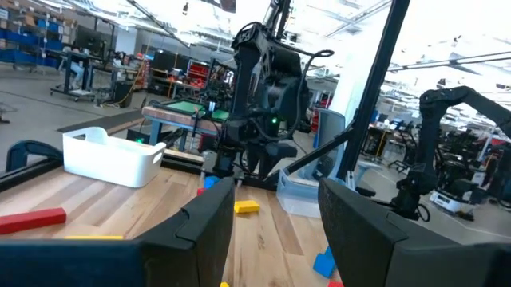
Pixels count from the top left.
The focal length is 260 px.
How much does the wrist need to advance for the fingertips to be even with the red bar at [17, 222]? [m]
~0.199 metres
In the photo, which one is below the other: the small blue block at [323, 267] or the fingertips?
the small blue block at [323, 267]
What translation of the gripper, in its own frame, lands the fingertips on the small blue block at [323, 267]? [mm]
right 100 millimetres; down 284 millimetres; forward 240 millimetres
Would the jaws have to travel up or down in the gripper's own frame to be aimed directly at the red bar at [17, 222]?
down
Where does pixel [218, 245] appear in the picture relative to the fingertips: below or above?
below
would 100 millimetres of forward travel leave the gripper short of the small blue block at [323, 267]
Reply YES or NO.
YES
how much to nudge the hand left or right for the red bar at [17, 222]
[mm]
left 343 millimetres
